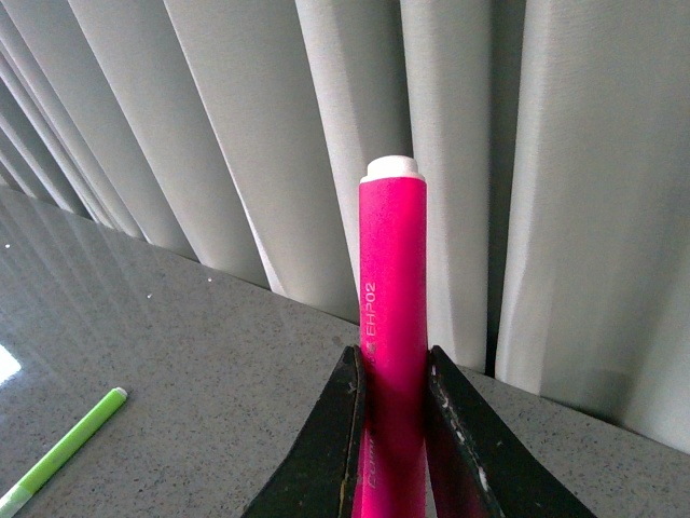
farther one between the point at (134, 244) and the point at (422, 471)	point at (134, 244)
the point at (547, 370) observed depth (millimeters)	334
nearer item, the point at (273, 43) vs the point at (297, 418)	point at (273, 43)
